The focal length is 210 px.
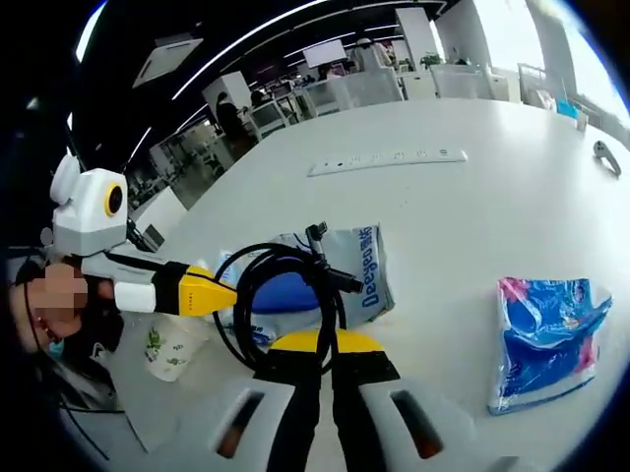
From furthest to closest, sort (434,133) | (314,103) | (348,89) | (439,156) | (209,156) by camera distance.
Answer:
(209,156), (314,103), (348,89), (434,133), (439,156)

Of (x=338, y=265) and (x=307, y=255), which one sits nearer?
(x=307, y=255)

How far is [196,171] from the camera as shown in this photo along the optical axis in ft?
13.780

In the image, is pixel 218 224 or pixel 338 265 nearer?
pixel 338 265

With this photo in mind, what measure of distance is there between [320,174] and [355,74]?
133.7 centimetres

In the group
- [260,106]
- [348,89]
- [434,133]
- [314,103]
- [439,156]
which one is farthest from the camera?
[260,106]

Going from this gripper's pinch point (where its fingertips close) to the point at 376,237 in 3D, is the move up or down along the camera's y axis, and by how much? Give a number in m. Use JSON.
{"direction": "up", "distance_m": 0.058}

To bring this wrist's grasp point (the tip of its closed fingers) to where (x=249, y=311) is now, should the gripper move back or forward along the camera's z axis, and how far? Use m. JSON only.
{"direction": "forward", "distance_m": 0.028}

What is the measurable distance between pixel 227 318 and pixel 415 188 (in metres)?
0.291

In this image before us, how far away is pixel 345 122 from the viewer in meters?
0.628

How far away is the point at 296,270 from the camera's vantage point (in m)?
0.159

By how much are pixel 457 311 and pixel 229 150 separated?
13.694 ft

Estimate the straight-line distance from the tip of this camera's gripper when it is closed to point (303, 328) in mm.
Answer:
61

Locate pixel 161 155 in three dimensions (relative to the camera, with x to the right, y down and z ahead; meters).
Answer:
(-4.183, -2.175, 3.805)

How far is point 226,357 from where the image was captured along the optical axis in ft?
0.584

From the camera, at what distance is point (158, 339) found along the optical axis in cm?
14.9

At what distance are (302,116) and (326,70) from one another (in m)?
1.255

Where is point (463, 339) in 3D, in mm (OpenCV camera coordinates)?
(108, 78, 121)

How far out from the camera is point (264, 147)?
748 millimetres

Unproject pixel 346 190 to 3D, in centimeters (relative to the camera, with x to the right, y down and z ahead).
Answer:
(3.6, -7.7, 31.5)

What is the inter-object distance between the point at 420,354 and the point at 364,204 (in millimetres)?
202

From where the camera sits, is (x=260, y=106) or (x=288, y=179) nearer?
(x=288, y=179)

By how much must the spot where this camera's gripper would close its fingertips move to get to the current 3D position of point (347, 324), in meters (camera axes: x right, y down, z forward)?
(0.009, 0.015, 0.033)

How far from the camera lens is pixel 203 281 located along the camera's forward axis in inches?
5.23

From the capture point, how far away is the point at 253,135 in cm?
302.1

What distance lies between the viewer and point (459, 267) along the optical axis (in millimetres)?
164

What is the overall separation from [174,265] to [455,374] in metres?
0.237
